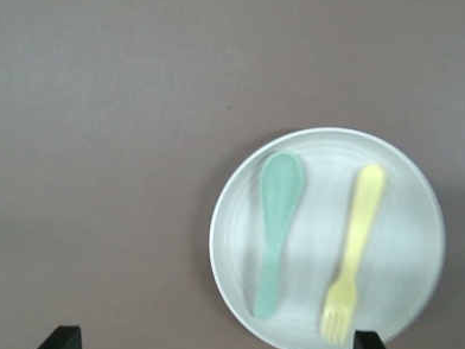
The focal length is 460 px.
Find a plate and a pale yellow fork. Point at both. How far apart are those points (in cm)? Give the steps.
Plate: pixel (402, 260), depth ≈ 41.3 cm
Pale yellow fork: pixel (339, 308), depth ≈ 41.4 cm
Offset in the image plane ≈ 7.1 cm
Depth offset = 41.4 − 41.3 = 0.1 cm
Total distance = √(offset in the image plane² + depth offset²) = √(7.1² + 0.1²) = 7.1 cm
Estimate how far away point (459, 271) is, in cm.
41.9
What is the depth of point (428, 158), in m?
0.41
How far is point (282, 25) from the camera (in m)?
0.40
